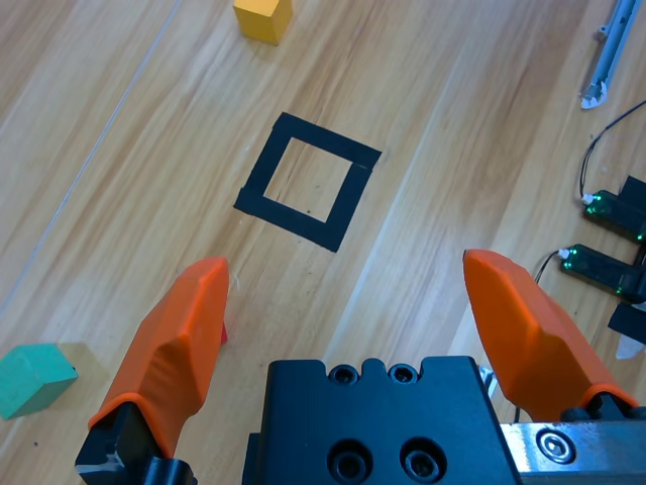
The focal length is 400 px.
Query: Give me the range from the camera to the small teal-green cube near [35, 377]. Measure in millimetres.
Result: 306
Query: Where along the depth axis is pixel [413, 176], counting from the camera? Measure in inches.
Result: 14.0
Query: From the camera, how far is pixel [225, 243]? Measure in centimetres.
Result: 35.7
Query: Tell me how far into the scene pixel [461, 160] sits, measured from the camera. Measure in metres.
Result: 0.355
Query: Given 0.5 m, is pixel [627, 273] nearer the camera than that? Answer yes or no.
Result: yes
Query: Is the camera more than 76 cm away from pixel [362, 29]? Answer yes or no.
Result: no
